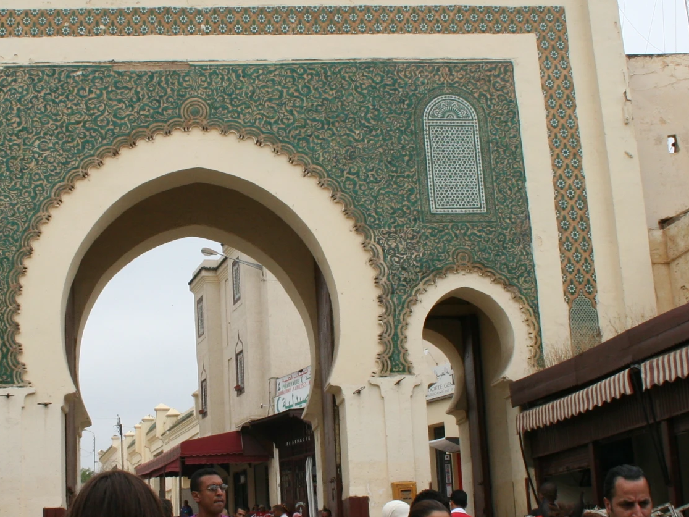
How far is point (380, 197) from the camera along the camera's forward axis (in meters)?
12.7

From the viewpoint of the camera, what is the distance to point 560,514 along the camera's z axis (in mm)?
8028

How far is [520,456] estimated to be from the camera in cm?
1294

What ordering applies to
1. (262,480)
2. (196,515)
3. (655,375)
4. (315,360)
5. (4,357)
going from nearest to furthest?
(196,515)
(655,375)
(4,357)
(315,360)
(262,480)

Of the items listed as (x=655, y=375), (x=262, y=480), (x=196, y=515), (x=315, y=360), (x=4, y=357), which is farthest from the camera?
(x=262, y=480)

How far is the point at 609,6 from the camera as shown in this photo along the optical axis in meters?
13.7

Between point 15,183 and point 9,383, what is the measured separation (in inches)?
88.0

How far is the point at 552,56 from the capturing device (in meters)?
13.6

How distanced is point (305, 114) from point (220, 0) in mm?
1725

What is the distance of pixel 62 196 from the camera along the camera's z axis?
1220cm

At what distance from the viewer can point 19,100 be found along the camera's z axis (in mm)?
12398

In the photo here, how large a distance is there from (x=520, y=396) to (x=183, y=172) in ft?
14.6

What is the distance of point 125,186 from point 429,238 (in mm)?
3438

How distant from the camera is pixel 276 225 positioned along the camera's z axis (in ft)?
48.7

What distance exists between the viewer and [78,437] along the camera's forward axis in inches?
515

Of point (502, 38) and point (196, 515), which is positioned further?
point (502, 38)

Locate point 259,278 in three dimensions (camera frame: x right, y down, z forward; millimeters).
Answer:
(-2237, 536, 29365)

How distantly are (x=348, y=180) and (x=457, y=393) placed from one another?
360cm

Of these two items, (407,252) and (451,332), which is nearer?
(407,252)

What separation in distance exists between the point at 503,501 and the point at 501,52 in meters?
5.35

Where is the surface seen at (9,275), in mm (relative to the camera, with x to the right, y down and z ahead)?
(-3632, 179, 11907)

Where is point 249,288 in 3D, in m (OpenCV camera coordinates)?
(-2.54, 0.81, 29.88)

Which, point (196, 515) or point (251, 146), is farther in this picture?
point (251, 146)
